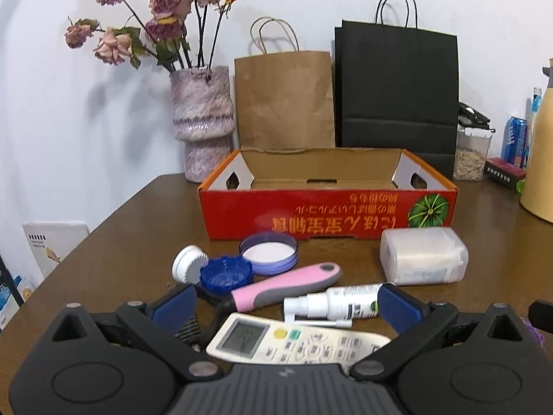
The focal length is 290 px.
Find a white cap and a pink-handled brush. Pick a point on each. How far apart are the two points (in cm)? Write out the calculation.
White cap: at (185, 263), depth ≈ 26.5 cm
Pink-handled brush: at (285, 291), depth ≈ 24.9 cm
Difference in the image plane ≈ 10.1 cm
Depth difference = 26.5 - 24.9 = 1.6 cm
Total distance = √(difference in the image plane² + depth difference²) = √(10.1² + 1.6²) = 10.2 cm
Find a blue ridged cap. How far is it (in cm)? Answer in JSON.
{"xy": [226, 274], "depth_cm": 27.2}
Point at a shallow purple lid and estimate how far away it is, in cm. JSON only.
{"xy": [268, 249], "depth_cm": 33.4}
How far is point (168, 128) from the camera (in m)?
0.652
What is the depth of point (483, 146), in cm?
53.5
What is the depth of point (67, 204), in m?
0.755
